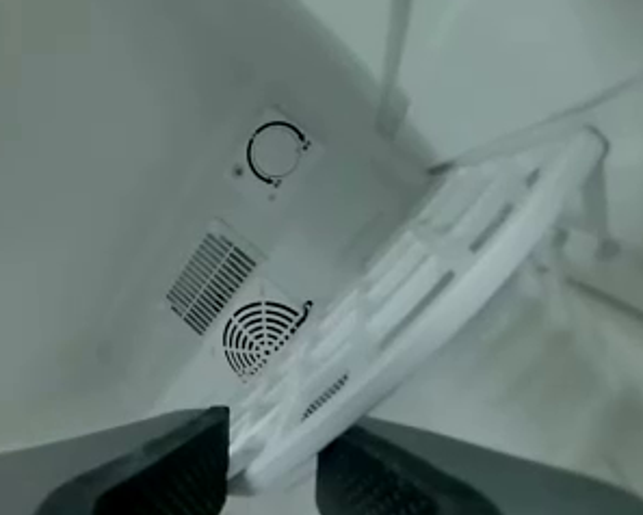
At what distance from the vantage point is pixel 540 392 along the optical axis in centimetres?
22.9

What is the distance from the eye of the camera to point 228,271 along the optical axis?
0.820 ft

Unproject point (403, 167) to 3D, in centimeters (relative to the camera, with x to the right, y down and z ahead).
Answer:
(5.5, -5.9, 21.3)

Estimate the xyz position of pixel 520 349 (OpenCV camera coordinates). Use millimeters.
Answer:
(153, 69, 233)

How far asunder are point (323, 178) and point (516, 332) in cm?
18.3

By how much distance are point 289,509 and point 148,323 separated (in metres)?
0.236

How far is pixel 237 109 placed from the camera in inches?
8.40

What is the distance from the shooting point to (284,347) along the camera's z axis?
0.813 feet

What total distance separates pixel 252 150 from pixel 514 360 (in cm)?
25.3

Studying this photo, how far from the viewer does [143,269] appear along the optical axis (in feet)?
0.825

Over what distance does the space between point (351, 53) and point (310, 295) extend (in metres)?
0.171

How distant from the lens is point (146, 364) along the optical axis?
281mm

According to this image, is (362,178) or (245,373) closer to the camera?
(362,178)

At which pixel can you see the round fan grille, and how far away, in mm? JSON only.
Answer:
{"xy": [258, 340], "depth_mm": 252}

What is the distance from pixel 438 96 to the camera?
97 mm

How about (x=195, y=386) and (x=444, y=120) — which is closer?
(x=444, y=120)

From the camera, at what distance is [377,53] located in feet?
0.311

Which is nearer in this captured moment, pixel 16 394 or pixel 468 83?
pixel 468 83
